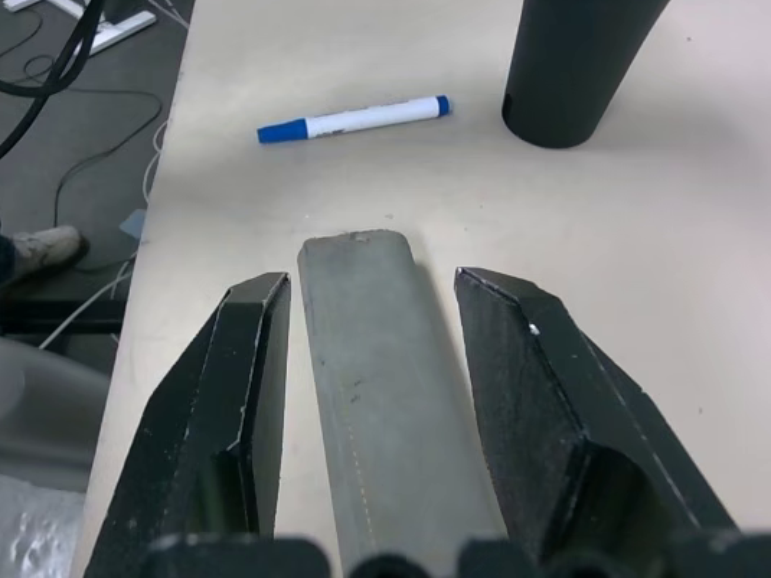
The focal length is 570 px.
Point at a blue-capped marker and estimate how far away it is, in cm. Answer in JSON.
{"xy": [424, 108], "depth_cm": 35.3}
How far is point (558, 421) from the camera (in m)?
0.064
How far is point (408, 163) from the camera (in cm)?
33.7
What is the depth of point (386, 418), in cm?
22.8
